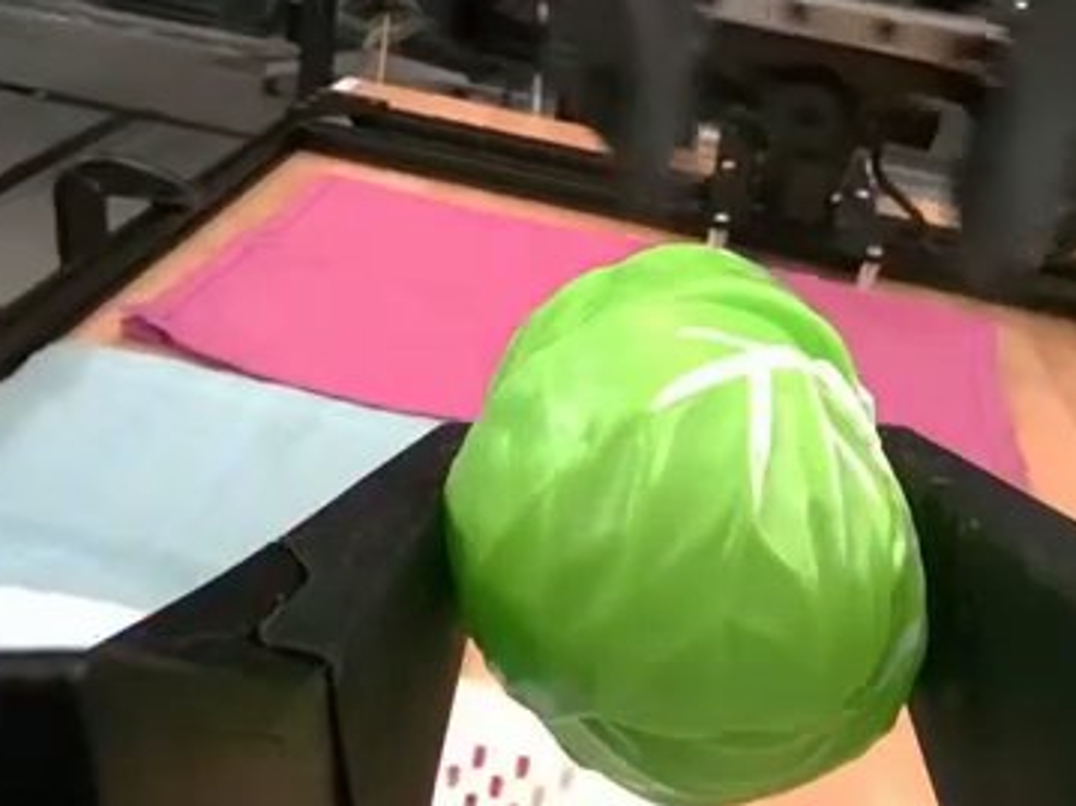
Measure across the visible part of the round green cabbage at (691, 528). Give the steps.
Actual span ≈ 3.7 cm
Edges: (462, 607), (887, 461)
Apparent span = sqrt((887 - 462)^2 + (607 - 461)^2) = 449 px
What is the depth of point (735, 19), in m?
0.224
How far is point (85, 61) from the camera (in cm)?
304.8
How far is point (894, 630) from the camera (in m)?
0.078
